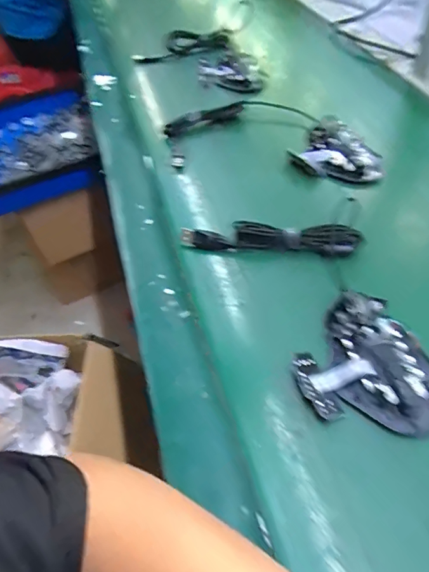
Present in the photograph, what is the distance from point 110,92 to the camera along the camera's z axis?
0.676 metres

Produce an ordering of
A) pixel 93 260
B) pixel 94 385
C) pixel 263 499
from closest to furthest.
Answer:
pixel 263 499 < pixel 94 385 < pixel 93 260

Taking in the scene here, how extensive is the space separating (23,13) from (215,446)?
4.906ft

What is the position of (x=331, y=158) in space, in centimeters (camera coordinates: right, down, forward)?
(13.2, -14.4, 50.2)

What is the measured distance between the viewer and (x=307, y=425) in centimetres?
31.4

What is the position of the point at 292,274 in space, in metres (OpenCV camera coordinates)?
(0.072, -0.011, 0.411)

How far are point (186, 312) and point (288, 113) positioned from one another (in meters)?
0.352

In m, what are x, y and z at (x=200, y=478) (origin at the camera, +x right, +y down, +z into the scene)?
(-0.009, 0.127, 0.294)

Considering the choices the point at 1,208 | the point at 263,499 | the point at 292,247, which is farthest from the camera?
the point at 1,208

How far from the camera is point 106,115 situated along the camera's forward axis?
2.047 feet

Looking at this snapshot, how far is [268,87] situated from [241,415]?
518mm

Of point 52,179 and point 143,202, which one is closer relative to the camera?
point 143,202

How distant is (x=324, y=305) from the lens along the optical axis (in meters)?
0.377

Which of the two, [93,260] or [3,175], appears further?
[93,260]

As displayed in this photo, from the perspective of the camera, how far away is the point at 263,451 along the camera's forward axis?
0.303 metres

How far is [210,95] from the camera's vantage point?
649 mm

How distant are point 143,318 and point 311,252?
16.9cm

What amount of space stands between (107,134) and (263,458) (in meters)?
0.463

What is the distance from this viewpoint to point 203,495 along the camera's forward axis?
0.947 feet

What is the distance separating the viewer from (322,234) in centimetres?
41.7

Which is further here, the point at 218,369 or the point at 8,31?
the point at 8,31

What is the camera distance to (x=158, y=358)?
0.356m

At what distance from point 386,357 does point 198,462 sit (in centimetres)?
15.7
